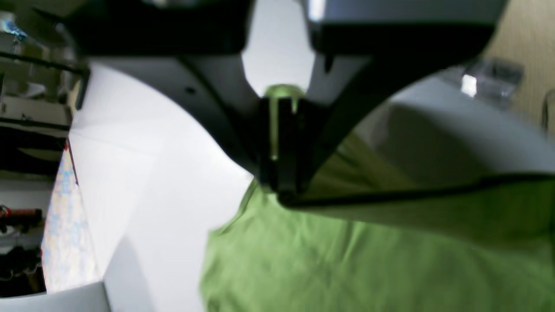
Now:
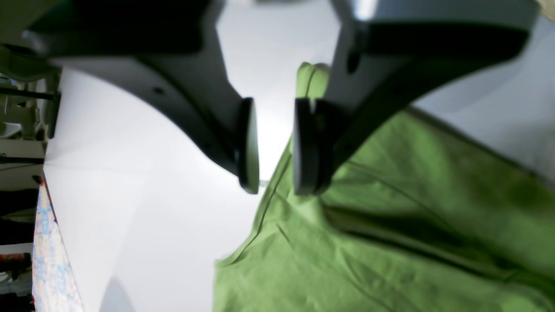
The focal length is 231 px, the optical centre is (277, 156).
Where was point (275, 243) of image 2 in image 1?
[254, 223]
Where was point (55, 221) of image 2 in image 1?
[76, 183]
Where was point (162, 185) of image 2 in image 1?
[172, 166]
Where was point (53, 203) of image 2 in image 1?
[76, 167]
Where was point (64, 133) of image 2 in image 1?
[92, 108]
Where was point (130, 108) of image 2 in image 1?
[152, 97]
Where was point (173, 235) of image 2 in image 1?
[177, 208]
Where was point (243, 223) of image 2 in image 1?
[231, 205]
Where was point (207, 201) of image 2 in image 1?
[207, 184]
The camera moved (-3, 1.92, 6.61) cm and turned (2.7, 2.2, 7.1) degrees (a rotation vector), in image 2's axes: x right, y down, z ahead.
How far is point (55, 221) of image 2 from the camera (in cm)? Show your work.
Match in image 1: (76, 183)
Lens distortion: small
With the camera's turn undone = (76, 183) rotated by (-2.7, -2.2, -7.1) degrees = (64, 222)
Parallax in x = 64 - 55 = 9 px, too small to triangulate
Depth by eye ≈ 67.3 cm
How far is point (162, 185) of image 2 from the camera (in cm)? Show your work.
Match in image 1: (172, 166)
Lens distortion: small
With the camera's turn undone = (172, 166) rotated by (-2.7, -2.2, -7.1) degrees = (163, 191)
Parallax in y = 191 - 185 = 6 px, too small to triangulate
Depth by eye ≈ 36.2 cm
